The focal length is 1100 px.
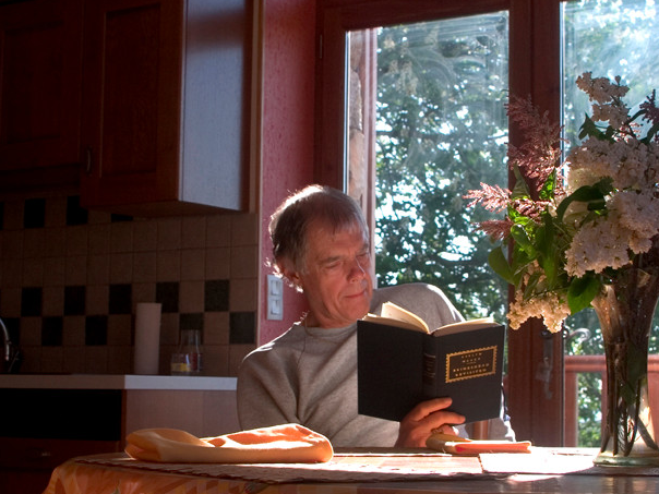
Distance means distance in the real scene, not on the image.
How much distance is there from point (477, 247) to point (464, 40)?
68cm

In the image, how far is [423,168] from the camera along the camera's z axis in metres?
3.66

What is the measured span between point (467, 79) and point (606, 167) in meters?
2.23

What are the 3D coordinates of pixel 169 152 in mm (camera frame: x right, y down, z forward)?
(-501, -298, 3465)

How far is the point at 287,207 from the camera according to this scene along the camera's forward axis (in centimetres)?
261

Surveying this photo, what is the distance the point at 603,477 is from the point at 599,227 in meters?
0.31

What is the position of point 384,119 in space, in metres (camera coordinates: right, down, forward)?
(0.19, -0.43, 3.75)

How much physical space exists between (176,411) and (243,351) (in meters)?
0.34

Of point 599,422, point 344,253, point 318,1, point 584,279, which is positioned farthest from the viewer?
point 318,1

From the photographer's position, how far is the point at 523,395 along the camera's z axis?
3.35 meters

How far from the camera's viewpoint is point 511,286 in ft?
11.1

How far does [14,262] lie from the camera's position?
423cm

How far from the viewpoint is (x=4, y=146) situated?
152 inches

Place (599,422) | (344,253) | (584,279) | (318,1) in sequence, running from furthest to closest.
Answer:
(318,1) > (599,422) > (344,253) > (584,279)

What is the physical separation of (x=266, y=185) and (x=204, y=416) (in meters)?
0.79

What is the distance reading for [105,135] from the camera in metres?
3.63

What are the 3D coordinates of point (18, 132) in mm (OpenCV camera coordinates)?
(-1082, -398, 3838)

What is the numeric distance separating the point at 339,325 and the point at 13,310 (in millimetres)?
2028

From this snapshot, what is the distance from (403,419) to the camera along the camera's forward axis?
6.37 ft

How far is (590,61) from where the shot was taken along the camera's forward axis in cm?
337

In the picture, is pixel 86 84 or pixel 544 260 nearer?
pixel 544 260

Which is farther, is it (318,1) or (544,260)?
(318,1)
